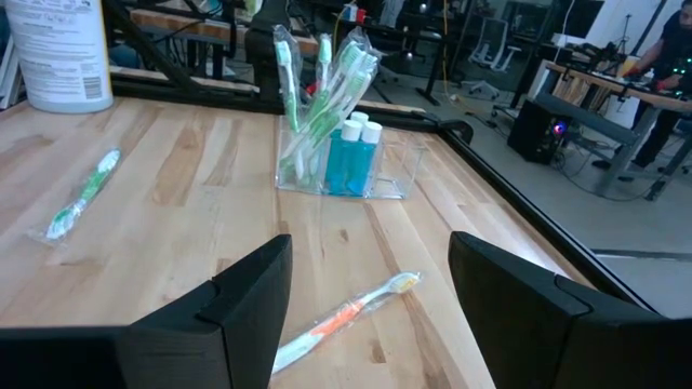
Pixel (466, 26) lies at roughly 470.2 centimeters from the camera.
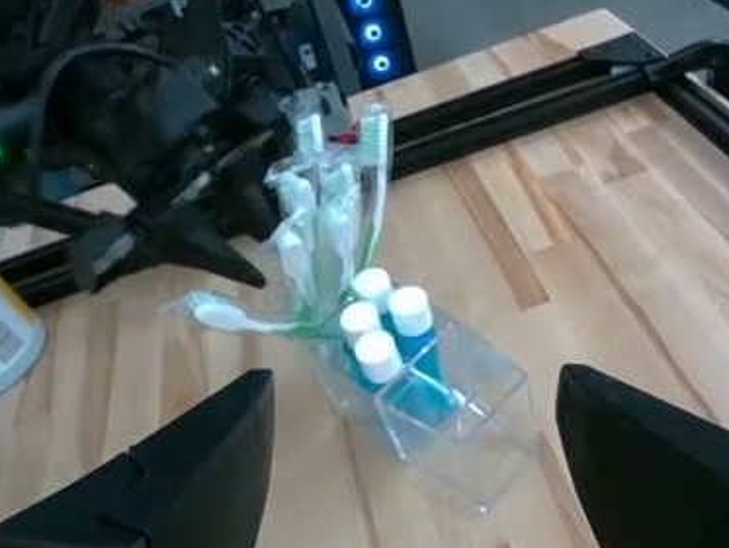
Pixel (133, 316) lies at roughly 57.7 centimeters from the camera.
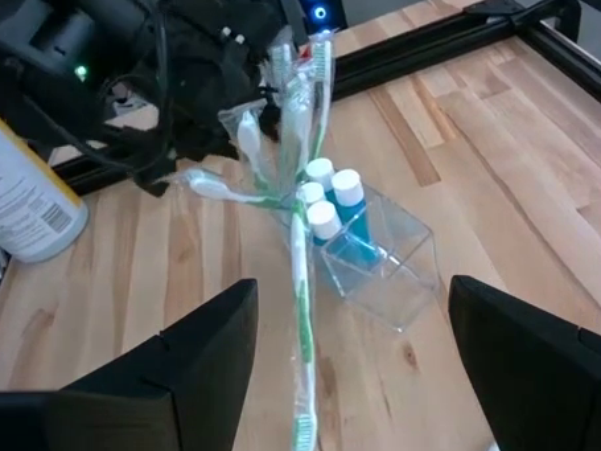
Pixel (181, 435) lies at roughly 6.5 centimeters from the camera.
